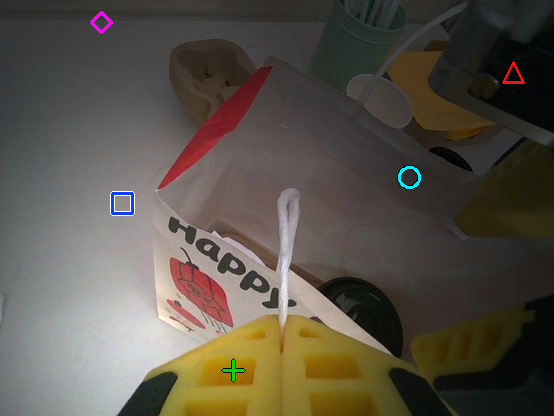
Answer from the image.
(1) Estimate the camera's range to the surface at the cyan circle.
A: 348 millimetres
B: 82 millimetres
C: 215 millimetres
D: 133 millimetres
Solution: C
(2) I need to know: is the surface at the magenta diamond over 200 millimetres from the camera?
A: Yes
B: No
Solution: A
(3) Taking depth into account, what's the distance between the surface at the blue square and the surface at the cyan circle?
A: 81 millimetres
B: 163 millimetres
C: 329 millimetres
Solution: C
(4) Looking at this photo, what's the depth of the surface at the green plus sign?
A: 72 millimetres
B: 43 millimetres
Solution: A
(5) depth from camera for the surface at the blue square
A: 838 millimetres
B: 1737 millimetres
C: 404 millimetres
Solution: C
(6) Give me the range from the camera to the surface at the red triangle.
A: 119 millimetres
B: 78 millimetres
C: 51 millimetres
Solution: B
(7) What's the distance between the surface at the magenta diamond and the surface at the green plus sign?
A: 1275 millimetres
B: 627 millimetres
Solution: B
